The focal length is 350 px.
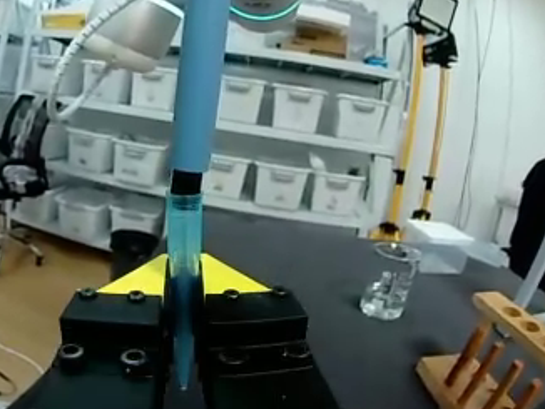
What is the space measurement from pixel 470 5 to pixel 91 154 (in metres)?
2.993

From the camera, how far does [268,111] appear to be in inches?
74.95

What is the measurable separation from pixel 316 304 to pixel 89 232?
183.7 cm

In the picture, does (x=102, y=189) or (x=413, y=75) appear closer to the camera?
(x=413, y=75)

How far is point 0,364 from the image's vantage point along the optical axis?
0.881 meters

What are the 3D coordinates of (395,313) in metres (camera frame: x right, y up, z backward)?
(0.156, -0.138, -0.408)

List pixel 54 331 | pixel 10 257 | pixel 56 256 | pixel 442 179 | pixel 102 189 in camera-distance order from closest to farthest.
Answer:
pixel 54 331 < pixel 10 257 < pixel 56 256 < pixel 102 189 < pixel 442 179

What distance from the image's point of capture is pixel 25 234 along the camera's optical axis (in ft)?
6.224

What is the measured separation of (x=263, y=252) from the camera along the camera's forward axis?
1.915 feet

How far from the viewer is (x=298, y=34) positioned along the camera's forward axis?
2011 millimetres

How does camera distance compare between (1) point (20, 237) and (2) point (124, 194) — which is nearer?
(1) point (20, 237)

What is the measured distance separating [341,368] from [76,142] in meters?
1.966

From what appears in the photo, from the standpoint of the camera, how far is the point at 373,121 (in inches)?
72.62

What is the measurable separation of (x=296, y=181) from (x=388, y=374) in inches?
61.78

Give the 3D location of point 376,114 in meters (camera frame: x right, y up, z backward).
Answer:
(0.585, 0.458, -1.830)

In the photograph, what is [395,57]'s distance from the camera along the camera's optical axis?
7.348 ft

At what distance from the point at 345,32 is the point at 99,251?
2069 millimetres

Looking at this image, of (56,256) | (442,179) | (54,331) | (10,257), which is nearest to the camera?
(54,331)

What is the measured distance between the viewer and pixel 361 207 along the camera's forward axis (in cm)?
219.8

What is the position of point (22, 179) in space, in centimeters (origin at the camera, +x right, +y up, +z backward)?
(-122.6, 7.6, -143.7)

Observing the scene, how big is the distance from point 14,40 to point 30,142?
3.380ft

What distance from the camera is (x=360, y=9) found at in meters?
2.181

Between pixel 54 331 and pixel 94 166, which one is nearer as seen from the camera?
pixel 54 331
